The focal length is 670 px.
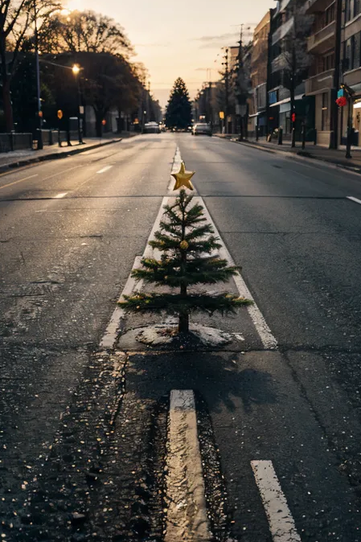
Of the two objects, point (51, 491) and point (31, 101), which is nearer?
point (51, 491)

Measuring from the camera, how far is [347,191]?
16.7 m

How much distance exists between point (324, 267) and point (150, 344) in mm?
3514

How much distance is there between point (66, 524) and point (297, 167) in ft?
78.5

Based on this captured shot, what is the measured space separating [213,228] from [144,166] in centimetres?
1550

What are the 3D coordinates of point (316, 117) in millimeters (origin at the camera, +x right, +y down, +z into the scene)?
(11267, -12768, 55355)

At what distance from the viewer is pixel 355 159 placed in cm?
2839

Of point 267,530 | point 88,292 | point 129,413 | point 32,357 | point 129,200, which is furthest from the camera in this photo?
point 129,200

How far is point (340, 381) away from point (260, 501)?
5.55 ft

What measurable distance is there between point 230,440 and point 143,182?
15.9 m

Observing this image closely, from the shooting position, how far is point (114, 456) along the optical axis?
3467mm

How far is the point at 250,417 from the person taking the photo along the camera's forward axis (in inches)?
155

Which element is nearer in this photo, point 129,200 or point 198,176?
point 129,200

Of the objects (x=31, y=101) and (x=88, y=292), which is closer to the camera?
(x=88, y=292)

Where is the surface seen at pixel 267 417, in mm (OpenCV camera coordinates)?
(513, 867, 3952)

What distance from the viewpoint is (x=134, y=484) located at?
3.18 metres

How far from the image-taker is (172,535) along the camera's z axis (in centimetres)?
278

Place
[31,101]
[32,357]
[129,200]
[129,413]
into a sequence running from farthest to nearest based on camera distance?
[31,101] → [129,200] → [32,357] → [129,413]

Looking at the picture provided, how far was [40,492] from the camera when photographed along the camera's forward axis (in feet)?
10.2

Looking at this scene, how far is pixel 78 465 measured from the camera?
3.37 meters

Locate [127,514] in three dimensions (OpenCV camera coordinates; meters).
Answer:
(-0.23, 1.06, 2.93)

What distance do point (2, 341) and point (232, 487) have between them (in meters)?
2.87

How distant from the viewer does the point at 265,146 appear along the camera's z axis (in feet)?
155
